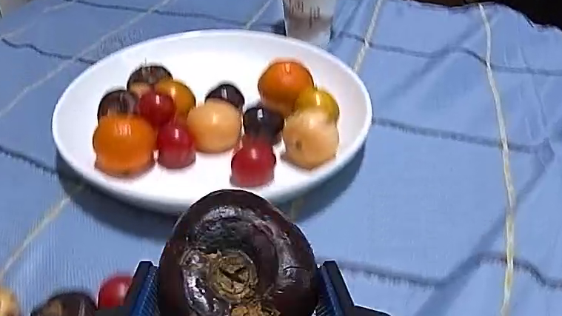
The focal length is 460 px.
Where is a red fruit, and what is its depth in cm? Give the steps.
Position in the image: (177, 146)
Opposite edges: (173, 120), (177, 168)
Span in pixels = √((177 − 173)² + (168 − 120)²) = 48 px
Physical span ≈ 3.5 cm
Depth = focal length × physical span / span in pixels = 460 × 3.5 / 48 = 33.5 cm
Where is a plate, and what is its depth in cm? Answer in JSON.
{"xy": [206, 60], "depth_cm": 44.9}
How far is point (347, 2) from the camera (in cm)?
60.3
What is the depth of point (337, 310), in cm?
9.3
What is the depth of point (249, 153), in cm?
30.6
